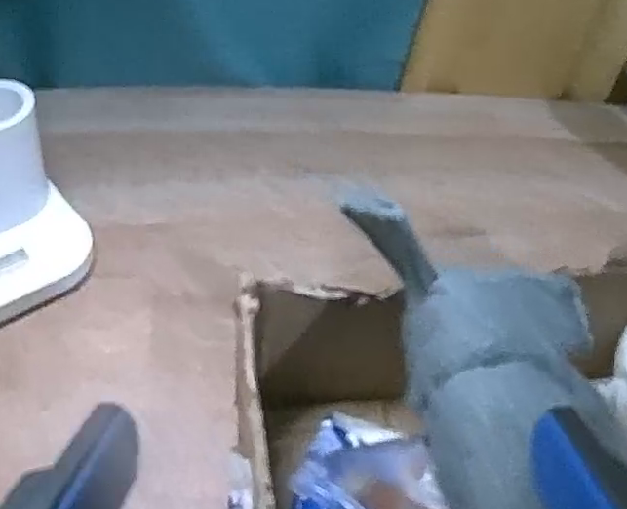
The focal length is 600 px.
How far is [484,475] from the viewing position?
0.118 metres

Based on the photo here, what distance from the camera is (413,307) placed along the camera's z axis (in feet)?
0.543

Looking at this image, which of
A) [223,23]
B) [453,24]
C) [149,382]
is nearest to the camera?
[149,382]

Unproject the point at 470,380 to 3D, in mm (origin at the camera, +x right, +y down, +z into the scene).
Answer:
(37, 30, 137)

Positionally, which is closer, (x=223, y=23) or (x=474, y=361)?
(x=474, y=361)

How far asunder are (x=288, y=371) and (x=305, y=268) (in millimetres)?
96

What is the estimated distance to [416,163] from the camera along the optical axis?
15.94 inches

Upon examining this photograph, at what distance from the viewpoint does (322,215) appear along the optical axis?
1.133 feet

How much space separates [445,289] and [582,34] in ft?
1.392

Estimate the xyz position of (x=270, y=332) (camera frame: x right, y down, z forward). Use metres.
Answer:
(-0.015, 0.027, 0.207)

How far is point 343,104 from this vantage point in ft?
1.486

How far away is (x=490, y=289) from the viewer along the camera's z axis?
160 mm

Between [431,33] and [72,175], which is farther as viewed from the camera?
[431,33]

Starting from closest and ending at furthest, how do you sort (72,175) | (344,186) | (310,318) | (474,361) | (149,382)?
1. (474,361)
2. (310,318)
3. (149,382)
4. (72,175)
5. (344,186)

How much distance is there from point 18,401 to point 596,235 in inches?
13.86

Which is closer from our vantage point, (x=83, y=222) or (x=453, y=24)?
(x=83, y=222)

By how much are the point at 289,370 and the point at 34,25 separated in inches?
12.55

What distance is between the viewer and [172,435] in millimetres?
223

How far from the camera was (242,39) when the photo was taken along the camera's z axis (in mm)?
421

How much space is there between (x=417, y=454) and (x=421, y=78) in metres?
0.381

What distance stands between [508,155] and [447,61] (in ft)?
0.331

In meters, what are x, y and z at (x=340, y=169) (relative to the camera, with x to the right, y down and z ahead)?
(0.018, -0.055, 0.385)

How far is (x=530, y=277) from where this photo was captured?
17.5 centimetres
